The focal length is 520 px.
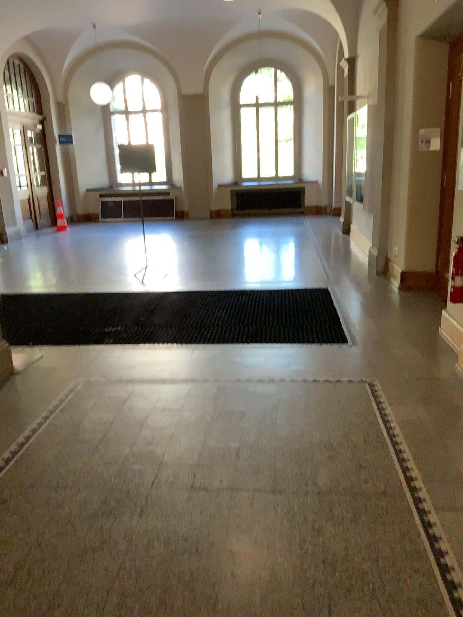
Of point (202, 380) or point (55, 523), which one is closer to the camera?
point (55, 523)

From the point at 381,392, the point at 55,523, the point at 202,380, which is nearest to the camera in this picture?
the point at 55,523

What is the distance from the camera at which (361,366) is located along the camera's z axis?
379 centimetres

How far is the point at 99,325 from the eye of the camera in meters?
4.93

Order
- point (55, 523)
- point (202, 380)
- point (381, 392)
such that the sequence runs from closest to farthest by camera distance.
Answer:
point (55, 523)
point (381, 392)
point (202, 380)

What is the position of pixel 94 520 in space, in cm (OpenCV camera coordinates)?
(-60, 96, 227)

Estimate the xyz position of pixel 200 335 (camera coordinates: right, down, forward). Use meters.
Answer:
(-0.27, 0.29, 4.57)

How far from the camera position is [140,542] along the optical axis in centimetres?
213

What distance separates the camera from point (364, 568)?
1.95 meters

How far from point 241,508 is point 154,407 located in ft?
3.71

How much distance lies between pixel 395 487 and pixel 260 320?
2578 mm

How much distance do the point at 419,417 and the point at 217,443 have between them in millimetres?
1201

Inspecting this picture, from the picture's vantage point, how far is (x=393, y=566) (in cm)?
195

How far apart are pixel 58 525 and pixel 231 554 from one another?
783mm

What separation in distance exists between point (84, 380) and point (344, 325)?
232 cm

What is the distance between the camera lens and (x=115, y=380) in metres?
3.69

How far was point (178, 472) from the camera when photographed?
2594 millimetres

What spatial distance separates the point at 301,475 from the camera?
2531mm

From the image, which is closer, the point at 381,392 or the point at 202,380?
the point at 381,392

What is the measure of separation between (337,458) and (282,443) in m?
0.31

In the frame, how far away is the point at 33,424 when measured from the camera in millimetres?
3107

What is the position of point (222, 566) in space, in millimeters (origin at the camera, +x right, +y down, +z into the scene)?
(-33, 1019, 1984)
